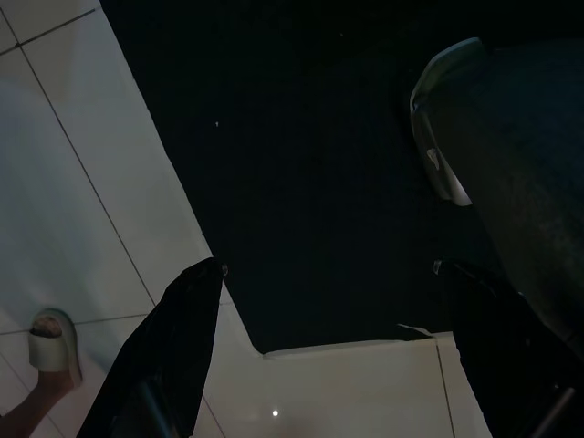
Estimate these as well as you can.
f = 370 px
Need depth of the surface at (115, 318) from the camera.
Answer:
34.3 inches
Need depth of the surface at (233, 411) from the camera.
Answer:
35.4 inches
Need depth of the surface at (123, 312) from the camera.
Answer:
33.9 inches
